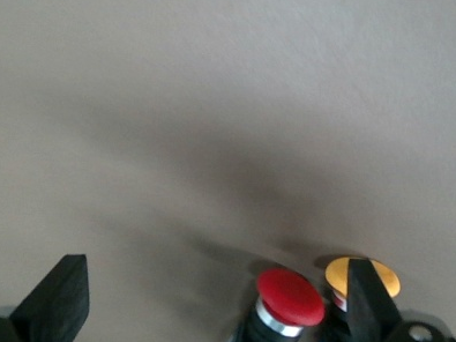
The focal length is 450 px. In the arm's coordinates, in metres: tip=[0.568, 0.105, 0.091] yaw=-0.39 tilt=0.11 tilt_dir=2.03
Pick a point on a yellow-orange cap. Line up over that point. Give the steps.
Yellow-orange cap: pixel (336, 272)
Spot straight below the gripper: (244, 202)
Error right in the picture ≈ 0.050 m
Error up in the picture ≈ -0.032 m
Picture right, in the arm's axes = (cos(yaw), sin(yaw)) = (cos(-0.39), sin(-0.39)) = (0.925, -0.380)
Picture up, in the arm's axes = (-sin(yaw), cos(yaw)) = (0.380, 0.925)
Move = error right * picture right + error up * picture up = 0.050 * (0.925, -0.380) + (-0.032) * (0.380, 0.925) = (0.034, -0.049) m
Target = tip + move = (0.568, 0.105) + (0.034, -0.049) = (0.602, 0.056) m
Distance to move = sqrt(0.034^2 + (-0.049)^2) = 0.060 m
Already lined up (within 0.02 m)? 0.060 >= 0.02, so no
